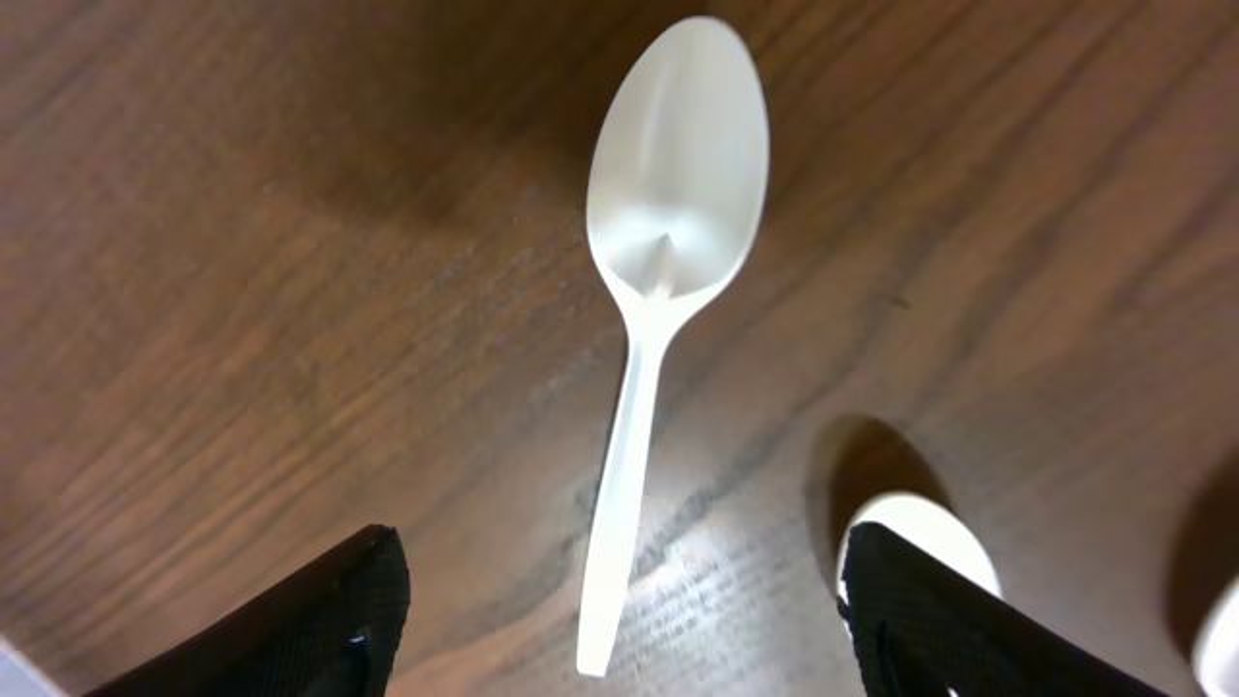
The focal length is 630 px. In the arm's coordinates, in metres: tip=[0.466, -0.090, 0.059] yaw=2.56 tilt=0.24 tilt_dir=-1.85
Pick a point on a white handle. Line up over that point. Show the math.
White handle: at (616, 512)
Going straight down, the gripper lands at: (633, 431)
Gap right in the picture ≈ -0.005 m
Gap up in the picture ≈ -0.024 m
Picture right, in the arm's axes = (cos(yaw), sin(yaw)) = (cos(2.56), sin(2.56)) = (-0.836, 0.549)
Picture up, in the arm's axes = (-sin(yaw), cos(yaw)) = (-0.549, -0.836)
Move = gap right * picture right + gap up * picture up = -0.005 * (-0.836, 0.549) + (-0.024) * (-0.549, -0.836) = (0.017, 0.017) m
New position = tip + move = (0.466, -0.090) + (0.017, 0.017) = (0.483, -0.073) m
Distance to move = sqrt(0.017^2 + 0.017^2) = 0.024 m
Already lined up (within 0.02 m)? 0.024 >= 0.02, so no
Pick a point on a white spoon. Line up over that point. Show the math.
White spoon: at (682, 155)
Going straight down, the gripper lands at: (633, 431)
Gap right in the picture ≈ 0.010 m
Gap up in the picture ≈ 0.067 m
Picture right, in the arm's axes = (cos(yaw), sin(yaw)) = (cos(2.56), sin(2.56)) = (-0.836, 0.549)
Picture up, in the arm's axes = (-sin(yaw), cos(yaw)) = (-0.549, -0.836)
Move = gap right * picture right + gap up * picture up = 0.010 * (-0.836, 0.549) + 0.067 * (-0.549, -0.836) = (-0.045, -0.051) m
New position = tip + move = (0.466, -0.090) + (-0.045, -0.051) = (0.421, -0.141) m
Distance to move = sqrt((-0.045)^2 + (-0.051)^2) = 0.068 m
Already lined up (within 0.02 m)? 0.068 >= 0.02, so no
